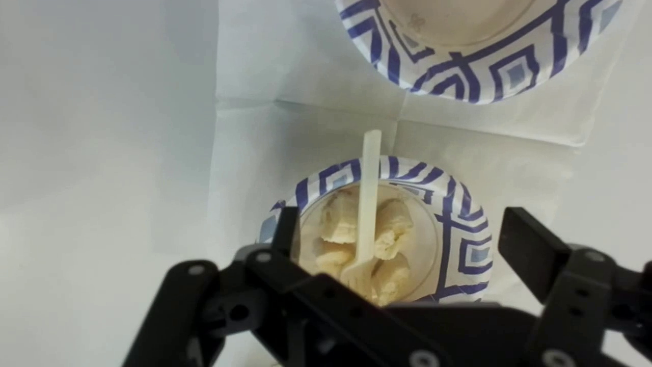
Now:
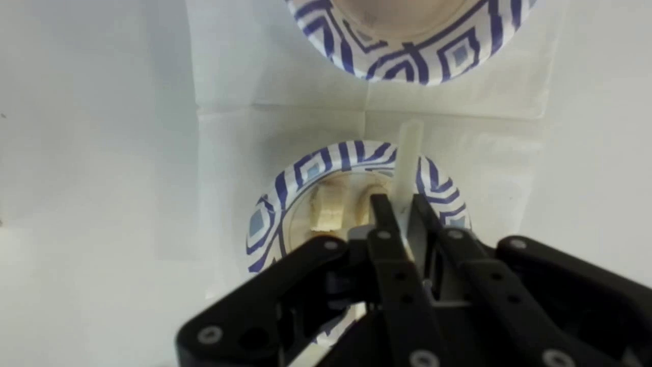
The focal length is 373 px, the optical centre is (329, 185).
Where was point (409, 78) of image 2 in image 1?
[459, 96]
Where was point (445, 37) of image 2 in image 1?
[498, 51]
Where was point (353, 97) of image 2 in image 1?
[387, 104]
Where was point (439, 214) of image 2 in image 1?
[460, 240]
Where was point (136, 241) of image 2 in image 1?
[135, 235]
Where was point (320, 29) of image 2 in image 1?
[368, 32]
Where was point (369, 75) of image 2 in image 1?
[414, 88]
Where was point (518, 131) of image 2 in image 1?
[554, 157]
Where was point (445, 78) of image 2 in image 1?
[496, 99]
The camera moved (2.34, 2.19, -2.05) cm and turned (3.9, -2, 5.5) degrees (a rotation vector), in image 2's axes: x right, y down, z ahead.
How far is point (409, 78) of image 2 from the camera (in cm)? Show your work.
Same point in image 1: (459, 96)
Lens distortion: small
Corrected for the turn = (459, 96) rotated by (-3.9, 2, -5.5) degrees = (464, 109)
Disparity in x = 464 - 409 = 55 px
Pixels from centre = 464 - 329 = 135 px
Depth = (focal length * move right - pixels from centre * move ahead) / disparity = (373 * 2.34 - 135 * (-2.05)) / 55 = (872.82 - (-276.75)) / 55 = 1149.57 / 55 = 20.9 cm
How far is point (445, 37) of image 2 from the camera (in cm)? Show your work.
Same point in image 1: (498, 51)
Lens distortion: small
Corrected for the turn = (498, 51) rotated by (-3.9, 2, -5.5) degrees = (497, 61)
Disparity in x = 497 - 445 = 52 px
Pixels from centre = 497 - 329 = 168 px
Depth = (focal length * move right - pixels from centre * move ahead) / disparity = (373 * 2.34 - 168 * (-2.05)) / 52 = (872.82 - (-344.4)) / 52 = 1217.22 / 52 = 23.4 cm
